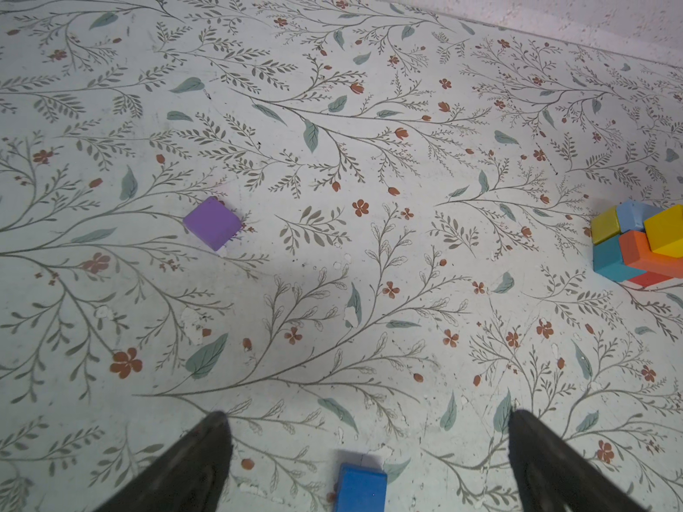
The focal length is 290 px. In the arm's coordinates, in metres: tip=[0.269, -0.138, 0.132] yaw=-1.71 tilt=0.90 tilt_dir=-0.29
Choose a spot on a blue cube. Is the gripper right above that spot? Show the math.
Blue cube: at (635, 212)
Spot straight below the gripper: (337, 414)
Gap right in the image: about 0.275 m
Gap up in the image: about 0.160 m
Image right, in the arm's axes = (cos(yaw), sin(yaw)) = (cos(-1.71), sin(-1.71)) = (-0.139, -0.990)
Image up, in the arm's axes = (-sin(yaw), cos(yaw)) = (0.990, -0.139)
Move = gap right * image right + gap up * image up = 0.275 * (-0.139, -0.990) + 0.160 * (0.990, -0.139) = (0.120, -0.294) m
Target = tip + move = (0.269, -0.138) + (0.120, -0.294) = (0.389, -0.432) m
Distance to move = sqrt(0.120^2 + (-0.294)^2) = 0.318 m
Lined up (within 0.02 m)? 0.318 >= 0.02, so no
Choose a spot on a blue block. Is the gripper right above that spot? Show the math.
Blue block: at (360, 498)
Spot straight below the gripper: (337, 414)
Gap right in the image: about 0.015 m
Gap up in the image: about -0.043 m
Image right, in the arm's axes = (cos(yaw), sin(yaw)) = (cos(-1.71), sin(-1.71)) = (-0.139, -0.990)
Image up, in the arm's axes = (-sin(yaw), cos(yaw)) = (0.990, -0.139)
Move = gap right * image right + gap up * image up = 0.015 * (-0.139, -0.990) + (-0.043) * (0.990, -0.139) = (-0.045, -0.009) m
Target = tip + move = (0.269, -0.138) + (-0.045, -0.009) = (0.224, -0.147) m
Distance to move = sqrt((-0.045)^2 + (-0.009)^2) = 0.046 m
Lined up (within 0.02 m)? 0.046 >= 0.02, so no
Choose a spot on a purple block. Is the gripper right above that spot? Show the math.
Purple block: at (212, 223)
Spot straight below the gripper: (337, 414)
Gap right in the image: about -0.104 m
Gap up in the image: about 0.129 m
Image right, in the arm's axes = (cos(yaw), sin(yaw)) = (cos(-1.71), sin(-1.71)) = (-0.139, -0.990)
Image up, in the arm's axes = (-sin(yaw), cos(yaw)) = (0.990, -0.139)
Move = gap right * image right + gap up * image up = -0.104 * (-0.139, -0.990) + 0.129 * (0.990, -0.139) = (0.142, 0.085) m
Target = tip + move = (0.269, -0.138) + (0.142, 0.085) = (0.411, -0.053) m
Distance to move = sqrt(0.142^2 + 0.085^2) = 0.165 m
Lined up (within 0.02 m)? 0.165 >= 0.02, so no
